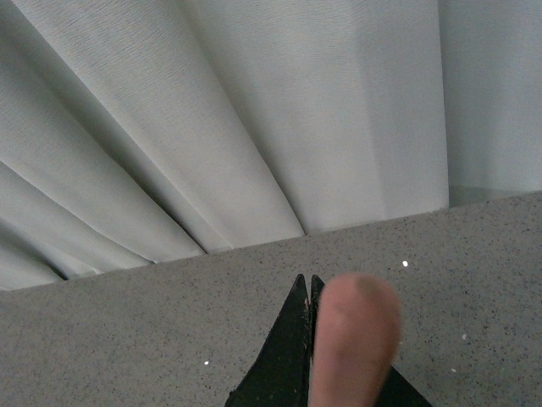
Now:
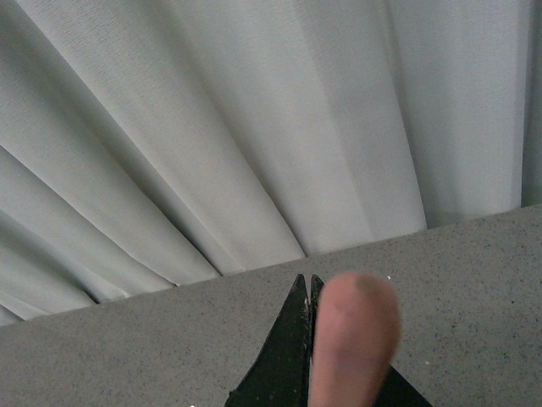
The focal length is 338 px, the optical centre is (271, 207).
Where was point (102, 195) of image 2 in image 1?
[53, 156]
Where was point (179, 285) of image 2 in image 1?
[157, 262]
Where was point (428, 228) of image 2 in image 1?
[452, 206]
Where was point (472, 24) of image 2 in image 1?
out of view
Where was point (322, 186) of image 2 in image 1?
[333, 152]
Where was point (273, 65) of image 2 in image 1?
out of view
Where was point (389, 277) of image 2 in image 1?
[405, 264]
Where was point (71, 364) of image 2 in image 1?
[33, 349]
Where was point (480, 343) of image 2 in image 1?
[520, 350]
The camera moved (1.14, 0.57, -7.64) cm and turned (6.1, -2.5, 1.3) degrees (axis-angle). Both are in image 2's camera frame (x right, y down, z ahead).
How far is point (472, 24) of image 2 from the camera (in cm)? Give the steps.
Match in image 1: out of view, so can't triangulate
Depth ~ 27.0 cm
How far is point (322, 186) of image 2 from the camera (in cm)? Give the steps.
Match in image 1: (333, 152)
Lens distortion: small
Corrected for the turn = (333, 152) rotated by (-6.1, 2.5, -1.3) degrees = (347, 187)
Shift in x = 347 - 322 = 25 px
Pixels from centre = 347 - 271 = 76 px
Depth = (focal length * move right - pixels from centre * move ahead) / shift = (338 * 1.14 - 76 * (-7.64)) / 25 = (385.32 - (-580.64)) / 25 = 965.96 / 25 = 38.6 cm
